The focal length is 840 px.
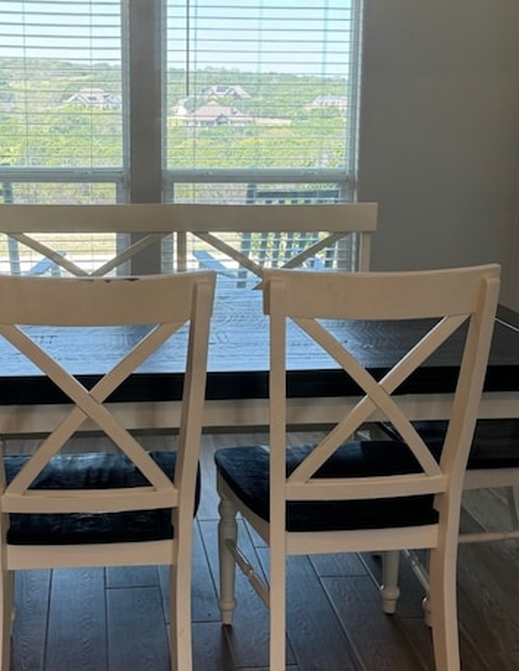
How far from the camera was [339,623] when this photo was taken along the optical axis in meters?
2.24

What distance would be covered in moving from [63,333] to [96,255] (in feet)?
5.18

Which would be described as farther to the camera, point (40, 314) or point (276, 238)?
point (276, 238)

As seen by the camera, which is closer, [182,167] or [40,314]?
[40,314]

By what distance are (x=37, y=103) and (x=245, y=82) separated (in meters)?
0.87

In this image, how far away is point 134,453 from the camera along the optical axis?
1.67 metres

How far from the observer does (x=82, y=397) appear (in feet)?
5.21

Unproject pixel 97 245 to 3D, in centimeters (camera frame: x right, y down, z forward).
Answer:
(-69, -39, 353)

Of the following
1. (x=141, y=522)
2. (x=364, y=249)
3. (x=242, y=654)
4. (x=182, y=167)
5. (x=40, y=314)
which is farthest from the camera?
(x=182, y=167)

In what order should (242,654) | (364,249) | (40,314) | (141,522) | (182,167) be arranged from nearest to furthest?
(40,314), (141,522), (242,654), (364,249), (182,167)

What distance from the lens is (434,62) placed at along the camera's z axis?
3.57 metres

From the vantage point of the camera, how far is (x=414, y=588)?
7.97ft

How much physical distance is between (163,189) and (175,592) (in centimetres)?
207

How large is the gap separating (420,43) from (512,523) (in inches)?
78.7

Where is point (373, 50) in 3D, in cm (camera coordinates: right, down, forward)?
(48, -121, 351)

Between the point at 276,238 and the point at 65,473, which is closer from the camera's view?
the point at 65,473

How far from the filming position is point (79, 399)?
5.21 feet

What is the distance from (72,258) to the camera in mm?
3501

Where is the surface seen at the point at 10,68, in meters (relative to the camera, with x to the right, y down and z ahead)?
(-1.01, -1.09, 3.27)

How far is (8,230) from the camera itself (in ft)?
8.49

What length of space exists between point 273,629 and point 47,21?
99.0 inches

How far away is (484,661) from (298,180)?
2095 millimetres

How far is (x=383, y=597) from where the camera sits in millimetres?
2282
